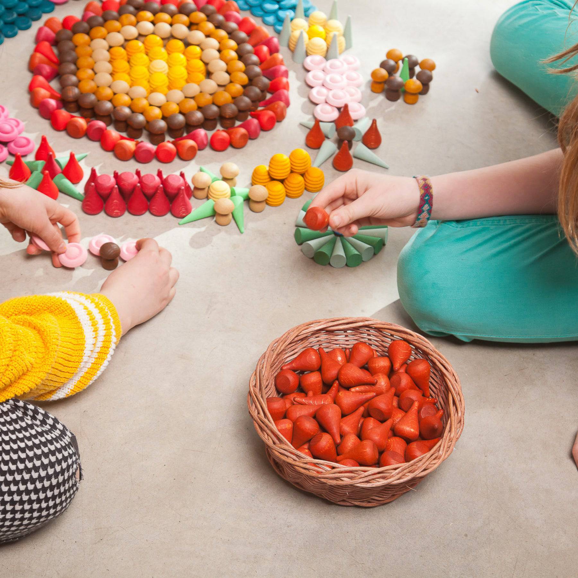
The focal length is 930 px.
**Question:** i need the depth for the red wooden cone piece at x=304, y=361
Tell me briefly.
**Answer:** Close to 85.5 cm.

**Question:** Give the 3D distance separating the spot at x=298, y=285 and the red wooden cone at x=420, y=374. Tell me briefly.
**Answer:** ~19.6 cm

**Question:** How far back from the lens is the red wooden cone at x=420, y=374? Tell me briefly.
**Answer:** About 84.5 cm from the camera.

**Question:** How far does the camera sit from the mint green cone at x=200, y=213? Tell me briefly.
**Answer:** The mint green cone at x=200, y=213 sits about 102.4 cm away.

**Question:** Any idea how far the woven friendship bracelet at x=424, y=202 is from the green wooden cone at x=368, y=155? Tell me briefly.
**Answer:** Roughly 21.2 cm in a straight line.

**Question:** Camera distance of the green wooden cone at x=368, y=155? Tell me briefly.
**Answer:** It's about 110.5 cm away.

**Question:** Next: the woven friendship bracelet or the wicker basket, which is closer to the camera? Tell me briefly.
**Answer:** The wicker basket is in front.

